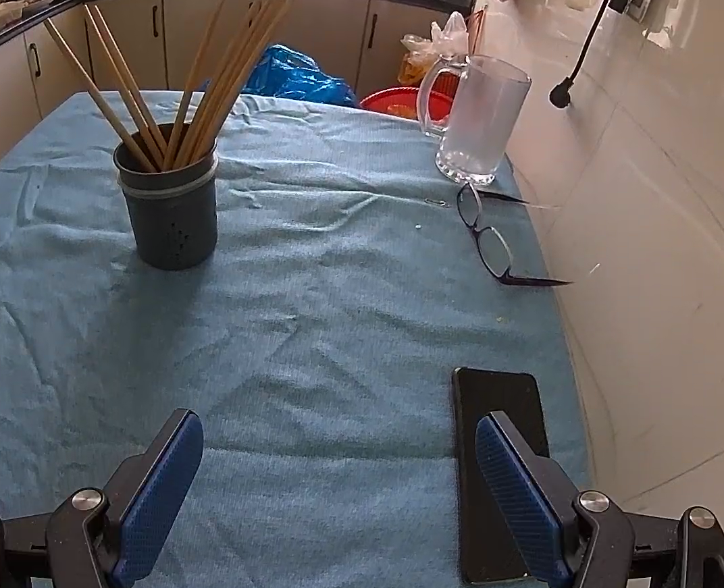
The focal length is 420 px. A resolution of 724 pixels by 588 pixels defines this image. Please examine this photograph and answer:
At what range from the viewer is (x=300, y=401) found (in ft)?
0.913

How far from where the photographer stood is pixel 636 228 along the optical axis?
428 millimetres

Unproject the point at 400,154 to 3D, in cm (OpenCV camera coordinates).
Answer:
(5.0, -17.9, 51.0)

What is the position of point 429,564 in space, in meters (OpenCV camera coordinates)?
(0.044, 0.169, 0.218)

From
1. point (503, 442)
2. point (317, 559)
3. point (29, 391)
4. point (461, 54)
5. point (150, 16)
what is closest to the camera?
point (503, 442)

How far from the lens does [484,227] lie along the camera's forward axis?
43.7 centimetres

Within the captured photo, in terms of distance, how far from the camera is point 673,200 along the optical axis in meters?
0.363

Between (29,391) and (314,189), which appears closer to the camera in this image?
(29,391)

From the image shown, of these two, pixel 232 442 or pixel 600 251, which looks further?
pixel 600 251

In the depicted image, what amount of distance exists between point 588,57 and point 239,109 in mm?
551

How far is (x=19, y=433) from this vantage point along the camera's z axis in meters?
0.208

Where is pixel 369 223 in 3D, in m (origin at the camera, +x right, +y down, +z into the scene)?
(0.007, -0.070, 0.409)

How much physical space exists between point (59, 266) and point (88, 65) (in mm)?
1518

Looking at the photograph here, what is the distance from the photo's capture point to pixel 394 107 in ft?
2.972

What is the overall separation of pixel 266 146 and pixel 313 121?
92 mm

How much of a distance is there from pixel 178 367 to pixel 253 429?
0.237 ft

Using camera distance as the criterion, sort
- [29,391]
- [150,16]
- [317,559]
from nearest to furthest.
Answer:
1. [317,559]
2. [29,391]
3. [150,16]

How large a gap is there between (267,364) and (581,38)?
695 mm

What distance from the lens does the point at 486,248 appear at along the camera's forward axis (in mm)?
413

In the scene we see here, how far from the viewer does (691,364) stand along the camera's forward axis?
31.9 centimetres

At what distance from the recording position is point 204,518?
0.213 meters

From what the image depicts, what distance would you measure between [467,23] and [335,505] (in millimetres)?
1434

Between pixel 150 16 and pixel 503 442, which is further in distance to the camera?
pixel 150 16
